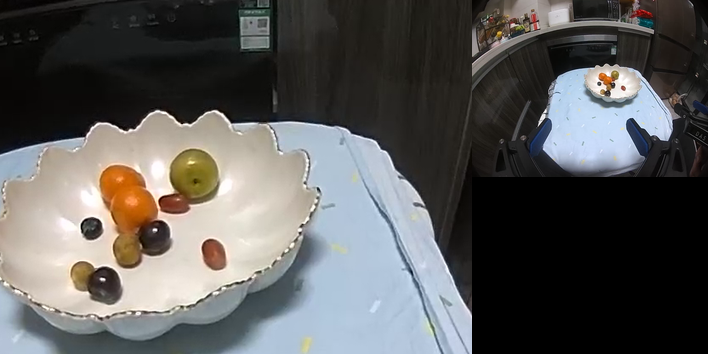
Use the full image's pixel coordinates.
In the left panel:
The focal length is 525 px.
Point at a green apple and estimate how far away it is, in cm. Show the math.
Location: (195, 174)
Opposite edges: (194, 148), (194, 203)
Size in pixels = 203 - 148 = 55 px
Physical size: about 5.3 cm
Depth = focal length * physical size / size in pixels = 525 * 5.3 / 55 = 50.6 cm
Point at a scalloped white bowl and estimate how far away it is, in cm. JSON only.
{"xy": [272, 184], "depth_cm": 48.4}
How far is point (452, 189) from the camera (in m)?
0.908
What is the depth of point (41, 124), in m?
0.780
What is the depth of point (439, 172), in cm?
88.3
